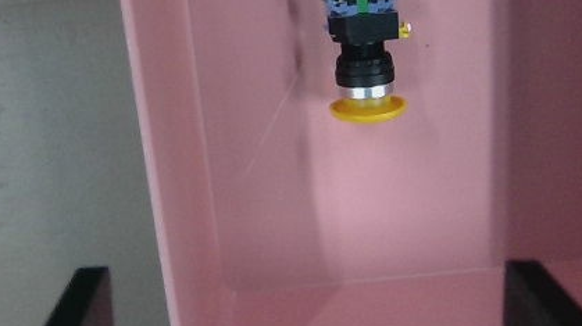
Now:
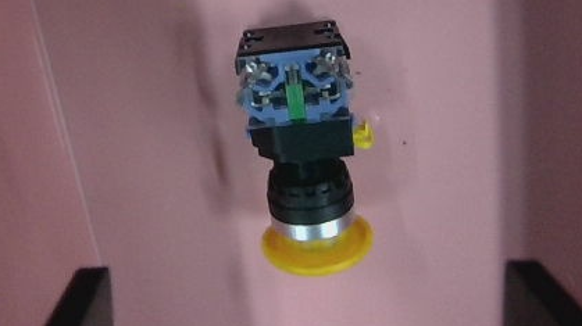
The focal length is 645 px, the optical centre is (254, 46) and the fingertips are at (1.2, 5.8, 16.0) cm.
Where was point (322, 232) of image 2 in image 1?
[374, 93]
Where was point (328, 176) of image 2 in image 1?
[380, 55]
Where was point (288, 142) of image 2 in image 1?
[355, 27]
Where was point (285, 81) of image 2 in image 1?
out of view
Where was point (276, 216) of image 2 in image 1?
[341, 83]
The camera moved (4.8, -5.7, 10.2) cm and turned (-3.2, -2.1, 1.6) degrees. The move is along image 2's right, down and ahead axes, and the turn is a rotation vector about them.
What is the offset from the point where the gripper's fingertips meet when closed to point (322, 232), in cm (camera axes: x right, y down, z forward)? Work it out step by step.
Same point in image 1: (374, 93)
Lens distortion: small
With the camera's turn undone = (374, 93) rotated by (3.2, 2.1, -1.6) degrees = (399, 53)
Shift in y = 53 - 232 = -179 px
Pixels from centre = 53 - 46 = 7 px
Depth = (focal length * move down - pixels from centre * move ahead) / shift = (645 * (-5.7) - 7 * 10.2) / (-179) = (-3676.5 - 71.4) / (-179) = -3747.9 / (-179) = 20.9 cm
Right of the camera = (x - centre x) * depth / focal length = (322 - 254) * 20.9 / 645 = 2.2 cm
Down from the camera = (y - centre y) * depth / focal length = (232 - 46) * 20.9 / 645 = 6.0 cm
Offset = (right, down, depth) - fingertips = (2.2, 6.0, 20.9) - (1.2, 5.8, 16.0) = (1.0, 0.2, 4.9) cm
Between the fingers? no
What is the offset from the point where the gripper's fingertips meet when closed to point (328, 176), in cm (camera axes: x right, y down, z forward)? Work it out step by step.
Same point in image 1: (380, 55)
Lens distortion: small
With the camera's turn undone = (380, 55) rotated by (3.2, 2.1, -1.6) degrees = (405, 15)
Shift in y = 15 - 176 = -161 px
Pixels from centre = 15 - 46 = -31 px
Depth = (focal length * move down - pixels from centre * move ahead) / shift = (645 * (-5.7) - (-31) * 10.2) / (-161) = (-3676.5 - (-316.2)) / (-161) = -3360.3 / (-161) = 20.9 cm
Right of the camera = (x - centre x) * depth / focal length = (328 - 254) * 20.9 / 645 = 2.4 cm
Down from the camera = (y - centre y) * depth / focal length = (176 - 46) * 20.9 / 645 = 4.2 cm
Offset = (right, down, depth) - fingertips = (2.4, 4.2, 20.9) - (1.2, 5.8, 16.0) = (1.2, -1.6, 4.9) cm
Between the fingers? no
